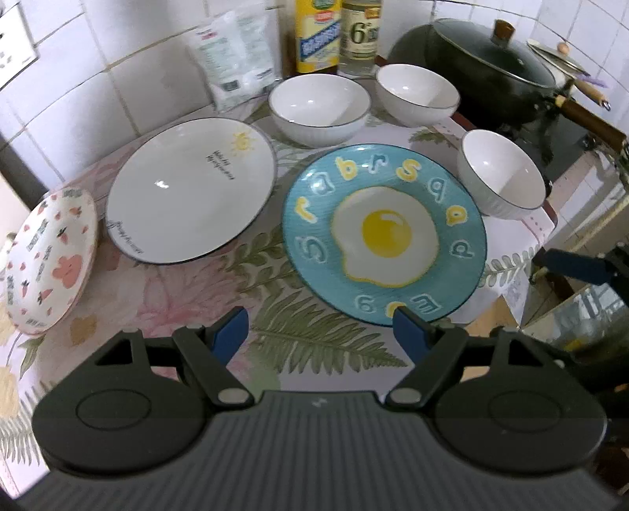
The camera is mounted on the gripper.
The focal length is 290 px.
Relative to the camera, is the spot at (x=238, y=218) nearer than the dark lidded pot @ (x=491, y=66)?
a. Yes b. No
Answer: a. Yes
The spot at (x=403, y=46) and the spot at (x=158, y=119): which one is nearer to the camera?
a. the spot at (x=158, y=119) b. the spot at (x=403, y=46)
Answer: a. the spot at (x=158, y=119)
From the sun @ (x=241, y=141), how far is the dark lidded pot @ (x=491, y=66)?
a. 44in b. 15in c. 25in
Answer: b. 15in
